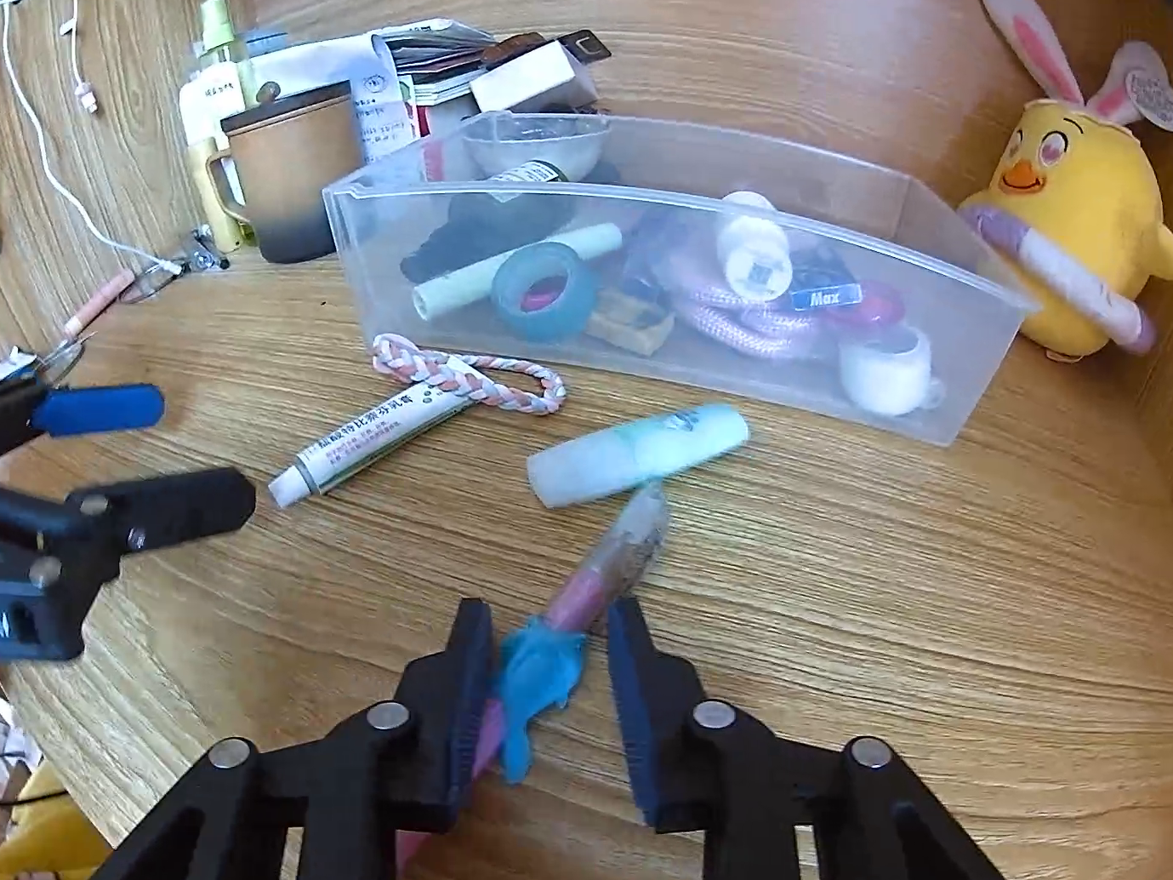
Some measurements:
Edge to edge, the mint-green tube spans 20 millimetres.
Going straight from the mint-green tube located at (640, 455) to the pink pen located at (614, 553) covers 34 millimetres.
